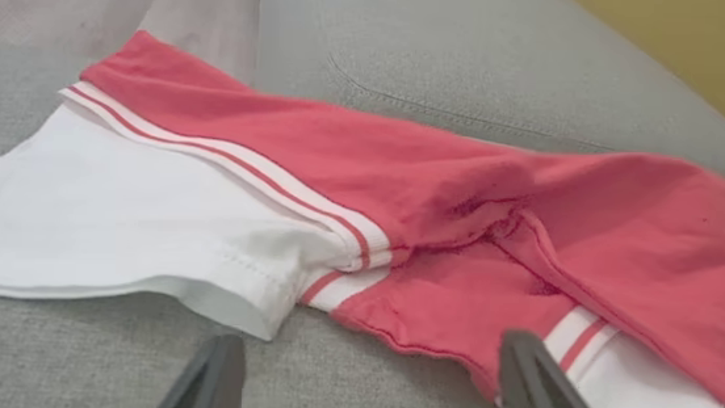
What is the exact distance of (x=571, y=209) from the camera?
0.889ft

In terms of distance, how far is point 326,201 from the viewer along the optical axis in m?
0.240

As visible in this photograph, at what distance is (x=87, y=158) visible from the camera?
0.257m

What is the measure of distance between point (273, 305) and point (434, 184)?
8.2cm

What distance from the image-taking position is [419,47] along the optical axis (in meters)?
0.657

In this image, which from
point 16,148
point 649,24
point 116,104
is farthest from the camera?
point 649,24

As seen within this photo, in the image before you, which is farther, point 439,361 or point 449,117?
point 449,117

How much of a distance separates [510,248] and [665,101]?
1.960 ft

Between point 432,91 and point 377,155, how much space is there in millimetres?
346

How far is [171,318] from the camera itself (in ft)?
0.645

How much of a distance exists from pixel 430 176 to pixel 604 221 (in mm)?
84

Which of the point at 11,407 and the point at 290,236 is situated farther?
the point at 290,236

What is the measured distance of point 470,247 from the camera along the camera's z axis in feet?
0.843

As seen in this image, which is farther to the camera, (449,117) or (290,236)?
(449,117)

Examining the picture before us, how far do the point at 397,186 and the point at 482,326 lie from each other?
6.4 centimetres

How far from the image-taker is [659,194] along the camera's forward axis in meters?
0.280

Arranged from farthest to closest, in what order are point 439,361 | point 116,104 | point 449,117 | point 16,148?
1. point 449,117
2. point 116,104
3. point 16,148
4. point 439,361

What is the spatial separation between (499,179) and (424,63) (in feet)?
1.311

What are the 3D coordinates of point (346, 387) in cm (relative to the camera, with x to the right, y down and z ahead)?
(-0.5, 5.6, 18.9)

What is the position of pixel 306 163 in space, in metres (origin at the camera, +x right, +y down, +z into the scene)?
(-0.022, -0.016, 0.267)

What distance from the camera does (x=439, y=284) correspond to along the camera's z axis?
23.0cm

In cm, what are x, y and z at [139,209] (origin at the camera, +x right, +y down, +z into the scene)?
(-7.7, 0.2, 22.6)

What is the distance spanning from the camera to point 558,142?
62.8 centimetres
